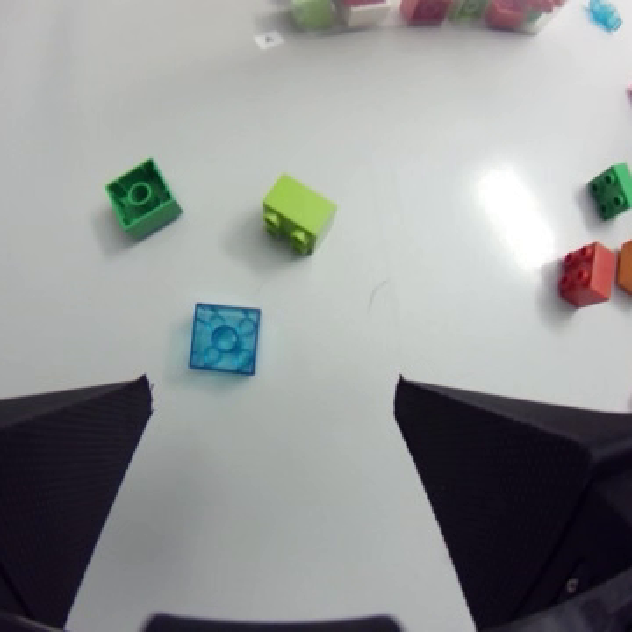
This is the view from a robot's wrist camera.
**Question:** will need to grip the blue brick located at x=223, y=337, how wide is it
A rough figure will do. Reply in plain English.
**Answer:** The span of the blue brick located at x=223, y=337 from edge to edge is 3 cm.

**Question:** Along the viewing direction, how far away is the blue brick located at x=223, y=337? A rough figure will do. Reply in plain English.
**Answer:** In this image, the depth of the blue brick located at x=223, y=337 is roughly 19 cm.

